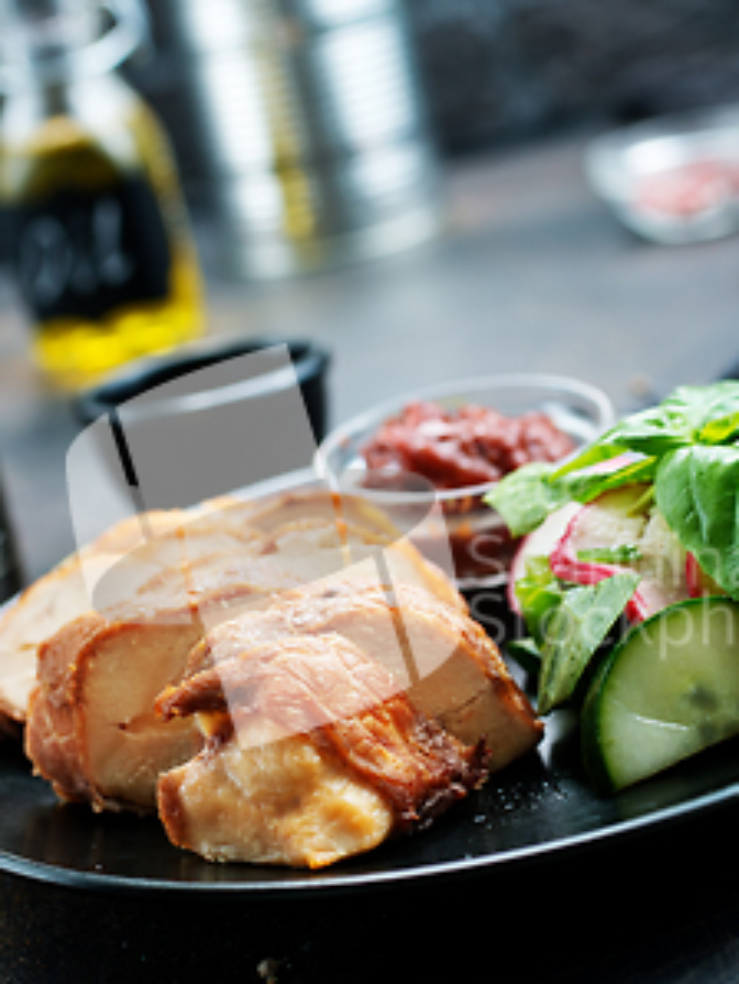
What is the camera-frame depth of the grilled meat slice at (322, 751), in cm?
50.2
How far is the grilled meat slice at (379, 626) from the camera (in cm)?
52.1
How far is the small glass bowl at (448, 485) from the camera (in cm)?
63.4
